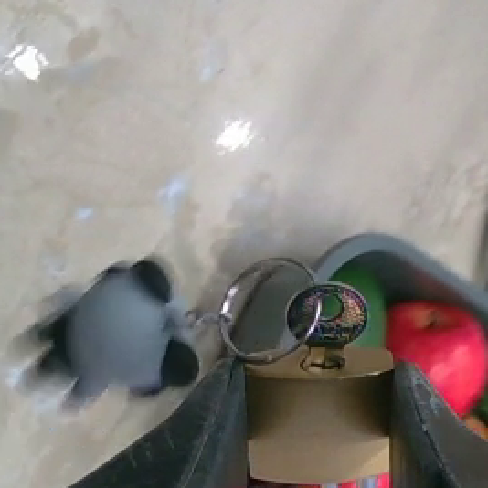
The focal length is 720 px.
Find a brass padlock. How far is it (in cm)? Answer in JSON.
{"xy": [318, 401], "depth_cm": 12.9}
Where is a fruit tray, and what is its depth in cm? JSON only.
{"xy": [404, 271], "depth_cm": 40.1}
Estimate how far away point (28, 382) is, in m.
0.308
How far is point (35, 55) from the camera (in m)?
0.299
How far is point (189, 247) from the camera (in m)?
0.360
